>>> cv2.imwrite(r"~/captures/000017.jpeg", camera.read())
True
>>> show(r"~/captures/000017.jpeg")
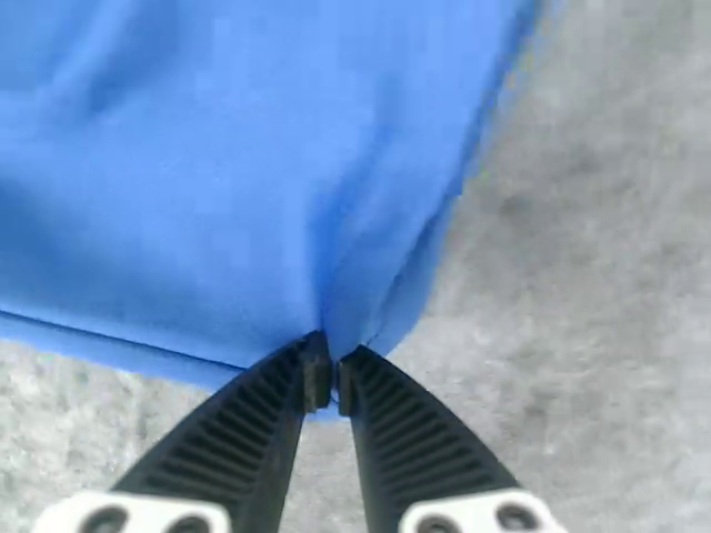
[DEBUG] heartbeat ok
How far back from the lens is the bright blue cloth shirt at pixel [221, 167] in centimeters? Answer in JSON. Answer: {"result_cm": 14.0}
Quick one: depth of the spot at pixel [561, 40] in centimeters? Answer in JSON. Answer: {"result_cm": 14.0}
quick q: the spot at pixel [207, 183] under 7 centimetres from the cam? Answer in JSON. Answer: {"result": false}
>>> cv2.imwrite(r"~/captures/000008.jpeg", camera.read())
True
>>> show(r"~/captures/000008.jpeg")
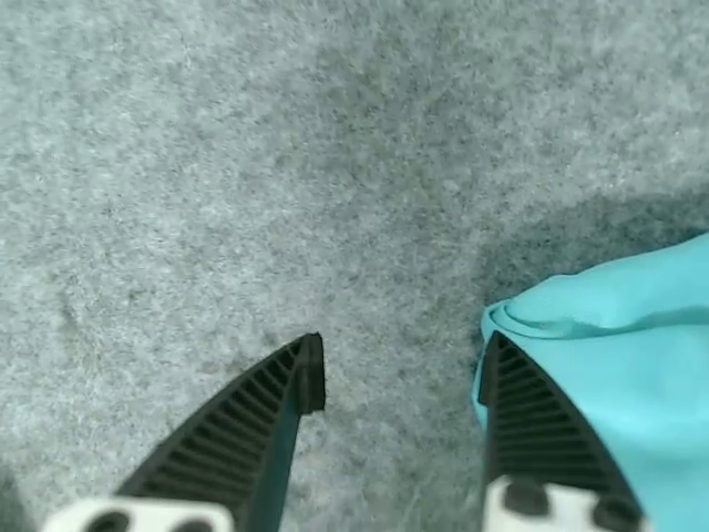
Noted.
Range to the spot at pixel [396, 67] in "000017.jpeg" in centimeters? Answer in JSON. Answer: {"result_cm": 13.3}
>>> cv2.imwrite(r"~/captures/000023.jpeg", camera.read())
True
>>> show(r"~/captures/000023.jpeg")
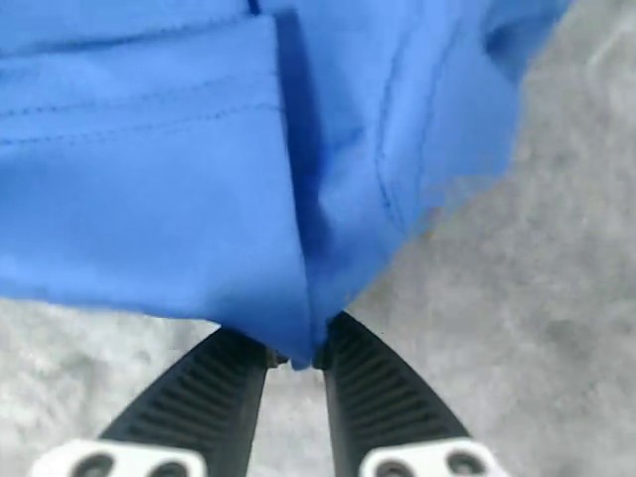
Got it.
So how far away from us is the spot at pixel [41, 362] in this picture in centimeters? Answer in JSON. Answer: {"result_cm": 12.2}
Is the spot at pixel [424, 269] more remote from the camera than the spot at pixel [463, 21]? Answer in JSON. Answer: {"result": true}
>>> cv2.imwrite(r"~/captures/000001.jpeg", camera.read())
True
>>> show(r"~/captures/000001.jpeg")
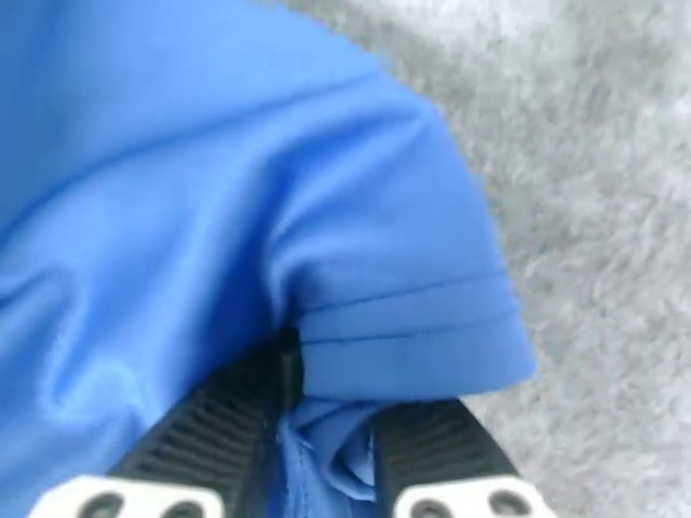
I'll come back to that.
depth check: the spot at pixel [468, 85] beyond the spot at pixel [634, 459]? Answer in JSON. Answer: {"result": false}
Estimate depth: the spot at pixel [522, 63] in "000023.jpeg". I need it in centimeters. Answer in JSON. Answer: {"result_cm": 10.2}
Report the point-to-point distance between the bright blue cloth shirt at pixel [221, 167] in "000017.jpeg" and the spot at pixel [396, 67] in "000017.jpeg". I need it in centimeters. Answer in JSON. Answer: {"result_cm": 5.5}
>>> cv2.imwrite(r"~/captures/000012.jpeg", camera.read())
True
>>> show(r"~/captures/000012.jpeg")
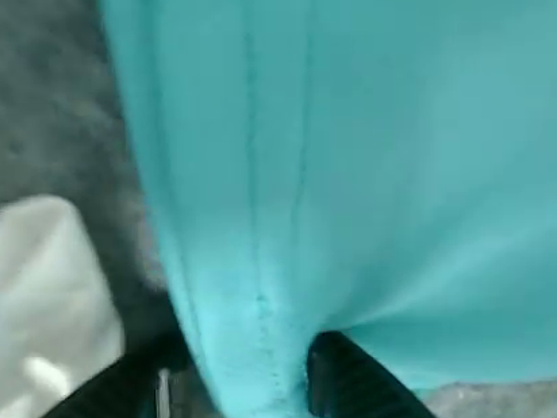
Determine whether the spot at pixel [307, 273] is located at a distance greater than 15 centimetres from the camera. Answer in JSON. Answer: {"result": false}
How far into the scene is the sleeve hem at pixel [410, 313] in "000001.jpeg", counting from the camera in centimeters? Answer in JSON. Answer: {"result_cm": 10.1}
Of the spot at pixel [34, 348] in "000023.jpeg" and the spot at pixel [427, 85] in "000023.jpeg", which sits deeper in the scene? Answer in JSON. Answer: {"result": "spot at pixel [34, 348] in \"000023.jpeg\""}
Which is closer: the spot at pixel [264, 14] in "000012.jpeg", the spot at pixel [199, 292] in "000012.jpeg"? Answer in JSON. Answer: {"result": "spot at pixel [264, 14] in \"000012.jpeg\""}
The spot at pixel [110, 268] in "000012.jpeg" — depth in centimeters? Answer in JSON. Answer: {"result_cm": 10.3}
